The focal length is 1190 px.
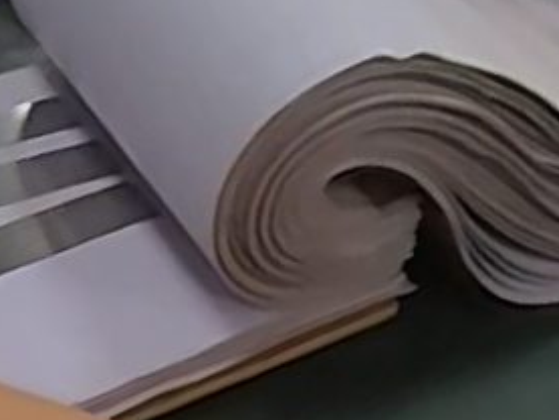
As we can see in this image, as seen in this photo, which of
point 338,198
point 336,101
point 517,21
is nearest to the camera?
point 336,101

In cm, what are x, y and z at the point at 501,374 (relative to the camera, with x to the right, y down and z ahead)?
(10.3, 7.7, 55.2)

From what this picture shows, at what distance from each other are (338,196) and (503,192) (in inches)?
3.15

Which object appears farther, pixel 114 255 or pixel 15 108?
pixel 15 108

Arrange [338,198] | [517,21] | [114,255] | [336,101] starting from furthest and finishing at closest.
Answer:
[517,21] > [114,255] > [338,198] > [336,101]

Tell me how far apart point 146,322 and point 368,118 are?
16.6 cm

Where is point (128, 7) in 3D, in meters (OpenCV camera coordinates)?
(-0.079, -0.106, 0.622)

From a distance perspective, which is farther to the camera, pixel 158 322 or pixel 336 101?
pixel 158 322

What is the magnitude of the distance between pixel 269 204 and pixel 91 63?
18.2cm

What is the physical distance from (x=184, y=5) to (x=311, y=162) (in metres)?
0.189

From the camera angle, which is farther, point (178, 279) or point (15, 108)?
point (15, 108)

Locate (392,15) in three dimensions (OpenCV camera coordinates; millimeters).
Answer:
(61, -106, 650)

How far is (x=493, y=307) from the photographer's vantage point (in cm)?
58.3

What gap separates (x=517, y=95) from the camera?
0.511 meters

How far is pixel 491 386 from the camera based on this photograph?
1.790 feet

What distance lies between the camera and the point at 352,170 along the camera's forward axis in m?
0.497

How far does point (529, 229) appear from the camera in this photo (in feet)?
1.835

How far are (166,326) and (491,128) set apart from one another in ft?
0.597

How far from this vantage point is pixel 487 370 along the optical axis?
0.555 metres

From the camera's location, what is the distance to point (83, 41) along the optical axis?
61.6cm

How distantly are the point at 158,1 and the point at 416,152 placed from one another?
195 millimetres

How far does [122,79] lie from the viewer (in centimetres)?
62.3

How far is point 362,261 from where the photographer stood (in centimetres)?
53.8
